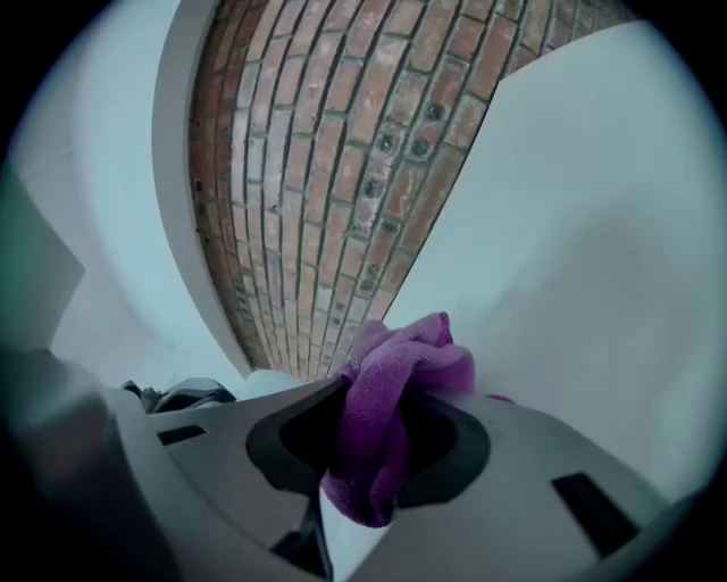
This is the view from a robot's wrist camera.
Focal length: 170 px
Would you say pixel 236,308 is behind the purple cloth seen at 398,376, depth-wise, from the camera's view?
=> Yes
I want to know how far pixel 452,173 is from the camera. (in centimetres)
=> 27.4
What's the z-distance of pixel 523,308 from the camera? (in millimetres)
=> 122
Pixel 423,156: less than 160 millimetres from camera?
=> No
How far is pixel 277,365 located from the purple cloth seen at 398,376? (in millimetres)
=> 1189
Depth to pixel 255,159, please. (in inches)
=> 11.8
